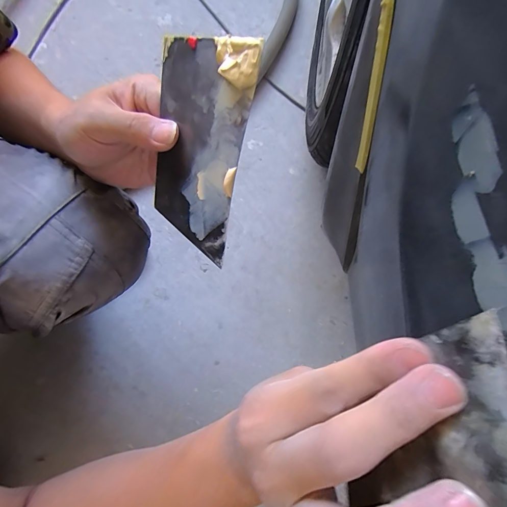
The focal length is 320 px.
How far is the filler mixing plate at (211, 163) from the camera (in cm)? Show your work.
Edges: (220, 38), (188, 240)
Actual size ≈ 12.8 cm
Size in pixels = √((220 − 188)² + (240 − 38)²) = 205 px
Depth = focal length × actual size ÷ size in pixels = 320 × 12.8 ÷ 205 = 20.0 cm
